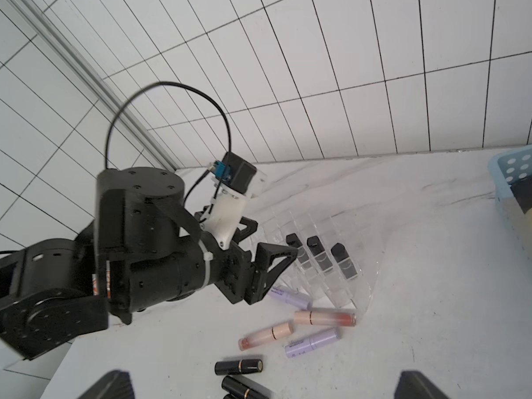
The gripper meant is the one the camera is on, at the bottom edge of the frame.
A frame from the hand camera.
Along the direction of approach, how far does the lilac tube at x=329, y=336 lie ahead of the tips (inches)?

~9.7 inches

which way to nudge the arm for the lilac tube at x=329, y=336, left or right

right

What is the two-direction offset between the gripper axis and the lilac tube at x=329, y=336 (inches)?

3.7 inches right and 9.6 inches down

